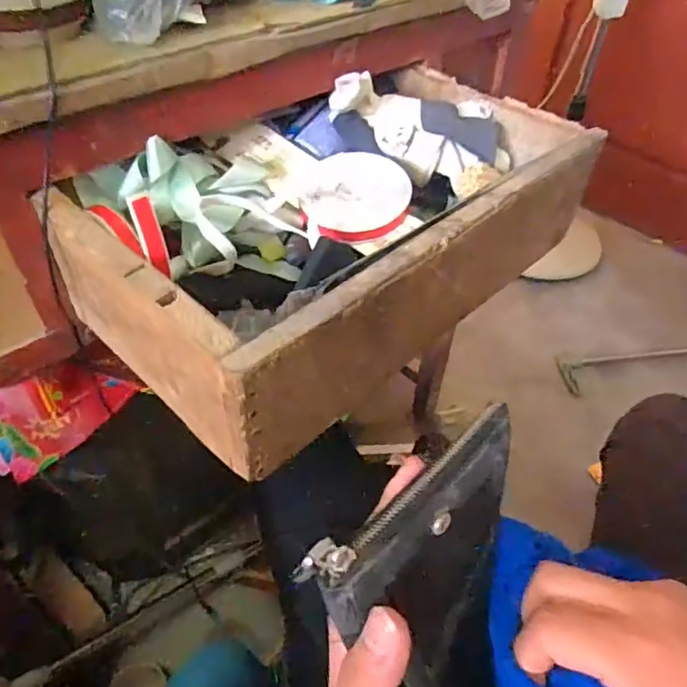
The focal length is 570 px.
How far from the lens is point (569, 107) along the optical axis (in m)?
1.405

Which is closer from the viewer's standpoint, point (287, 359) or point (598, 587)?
point (598, 587)

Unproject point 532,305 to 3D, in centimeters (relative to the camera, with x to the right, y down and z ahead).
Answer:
(48.3, -9.8, 146.2)

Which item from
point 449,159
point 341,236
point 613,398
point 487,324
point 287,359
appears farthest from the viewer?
point 487,324

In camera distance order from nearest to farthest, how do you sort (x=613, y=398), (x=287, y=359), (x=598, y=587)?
(x=598, y=587)
(x=287, y=359)
(x=613, y=398)

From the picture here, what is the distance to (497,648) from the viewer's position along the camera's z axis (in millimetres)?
260

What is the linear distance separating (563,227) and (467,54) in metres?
0.245

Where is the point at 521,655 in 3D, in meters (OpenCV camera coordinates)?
(0.077, 0.135, 0.247)

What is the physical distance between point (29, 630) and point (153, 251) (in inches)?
24.71

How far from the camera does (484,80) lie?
2.258 ft

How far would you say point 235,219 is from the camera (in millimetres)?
433

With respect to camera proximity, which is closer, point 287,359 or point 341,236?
point 287,359

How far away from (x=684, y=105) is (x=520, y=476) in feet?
3.576

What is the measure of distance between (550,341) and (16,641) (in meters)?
1.185

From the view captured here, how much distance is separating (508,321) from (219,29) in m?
1.139

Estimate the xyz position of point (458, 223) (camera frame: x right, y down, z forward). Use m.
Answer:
(0.080, -0.084, 0.396)

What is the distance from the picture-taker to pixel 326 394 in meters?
0.373

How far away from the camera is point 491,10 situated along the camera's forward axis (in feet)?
1.869

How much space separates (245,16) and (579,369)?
108.5 centimetres

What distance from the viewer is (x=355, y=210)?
460 millimetres

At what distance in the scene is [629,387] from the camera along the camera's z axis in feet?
4.264

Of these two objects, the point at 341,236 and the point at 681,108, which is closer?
the point at 341,236

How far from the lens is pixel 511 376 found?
1343mm
